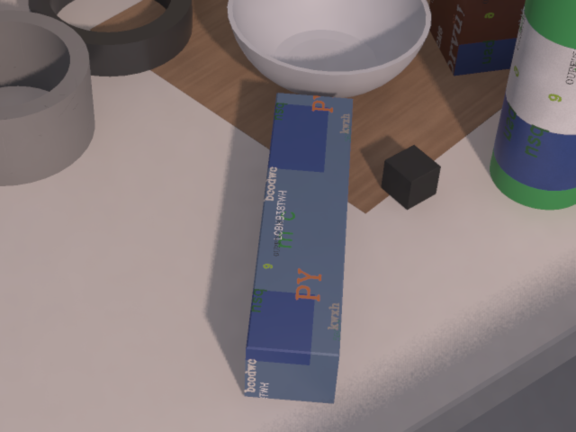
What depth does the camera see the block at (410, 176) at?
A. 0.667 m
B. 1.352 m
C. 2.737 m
A
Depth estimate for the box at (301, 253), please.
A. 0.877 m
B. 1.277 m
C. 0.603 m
C
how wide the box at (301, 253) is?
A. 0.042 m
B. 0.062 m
A
